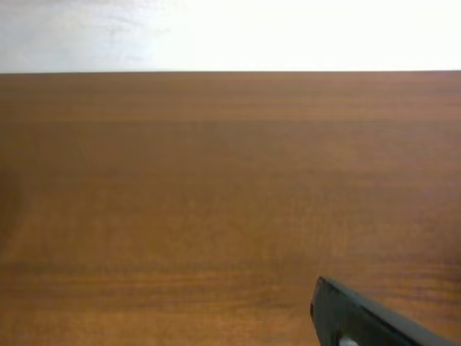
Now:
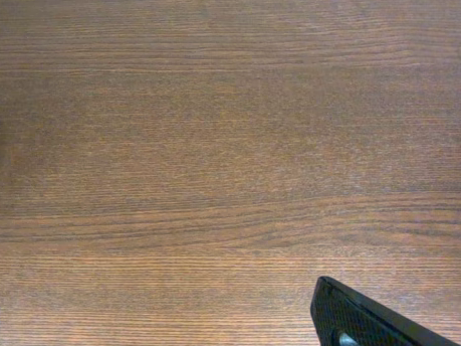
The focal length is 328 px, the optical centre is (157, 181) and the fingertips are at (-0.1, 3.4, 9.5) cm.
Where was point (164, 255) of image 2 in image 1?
[164, 312]
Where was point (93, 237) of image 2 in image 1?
[94, 294]
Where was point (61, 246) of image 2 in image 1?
[62, 302]
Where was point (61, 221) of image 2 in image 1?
[65, 279]
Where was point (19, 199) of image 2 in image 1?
[28, 259]
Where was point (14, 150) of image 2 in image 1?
[31, 221]
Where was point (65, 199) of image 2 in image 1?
[72, 260]
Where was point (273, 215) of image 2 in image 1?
[268, 279]
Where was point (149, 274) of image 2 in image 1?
[148, 331]
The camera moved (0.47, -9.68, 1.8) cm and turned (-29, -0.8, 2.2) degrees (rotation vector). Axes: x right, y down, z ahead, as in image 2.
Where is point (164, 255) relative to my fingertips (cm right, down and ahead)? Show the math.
In image 1: (164, 312)
Lens distortion: small
With the camera's turn undone = (164, 312) rotated by (29, 0.8, -2.2) degrees = (170, 139)
Parallax in y = 139 - 255 = -116 px
Pixels from centre = 139 - 181 = -42 px
Depth = (focal length · move down - pixels from centre · move ahead) / parallax = (328 · (-9.68) - (-42) · 1.8) / (-116) = (-3175.04 - (-75.6)) / (-116) = -3099.44 / (-116) = 26.7 cm
Right of the camera = (x - centre x) · depth / focal length = (164 - 157) · 26.7 / 328 = 0.6 cm
Down from the camera = (y - centre y) · depth / focal length = (255 - 181) · 26.7 / 328 = 6.0 cm
From the fingertips = (right, down, depth) - fingertips = (0.6, 6.0, 26.7) - (-0.1, 3.4, 9.5) = (0.7, 2.6, 17.2) cm
Would closing now pinch that exact spot? no
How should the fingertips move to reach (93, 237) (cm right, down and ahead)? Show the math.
In image 1: (94, 294)
Lens distortion: small
With the camera's turn undone = (94, 294) rotated by (29, 0.8, -2.2) degrees = (102, 125)
Parallax in y = 125 - 237 = -112 px
Pixels from centre = 125 - 181 = -56 px
Depth = (focal length · move down - pixels from centre · move ahead) / parallax = (328 · (-9.68) - (-56) · 1.8) / (-112) = (-3175.04 - (-100.8)) / (-112) = -3074.24 / (-112) = 27.4 cm
Right of the camera = (x - centre x) · depth / focal length = (93 - 157) · 27.4 / 328 = -5.3 cm
Down from the camera = (y - centre y) · depth / focal length = (237 - 181) · 27.4 / 328 = 4.7 cm
From the fingertips = (right, down, depth) - fingertips = (-5.3, 4.7, 27.4) - (-0.1, 3.4, 9.5) = (-5.2, 1.3, 17.9) cm
Would closing now pinch that exact spot? no
